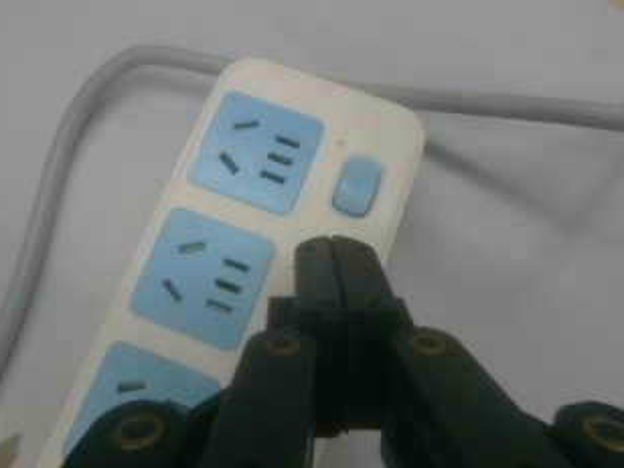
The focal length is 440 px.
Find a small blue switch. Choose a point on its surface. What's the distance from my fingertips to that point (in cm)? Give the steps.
Where the fingertips would meet: pixel (325, 268), depth: about 11.2 cm
Small blue switch: pixel (359, 187), depth: about 13.4 cm
Ahead = object depth - fingertip depth = 13.4 - 11.2 = 2.2 cm
Right of the fingertips: about 1.2 cm
Down from the fingertips: about -2.3 cm
Straight-line distance = sqrt(ahead^2 + right^2 + down^2) = sqrt(2.2^2 + 1.2^2 + (-2.3)^2) = 3.4 cm
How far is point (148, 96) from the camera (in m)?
0.18
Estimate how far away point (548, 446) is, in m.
0.05
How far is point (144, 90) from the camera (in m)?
0.18
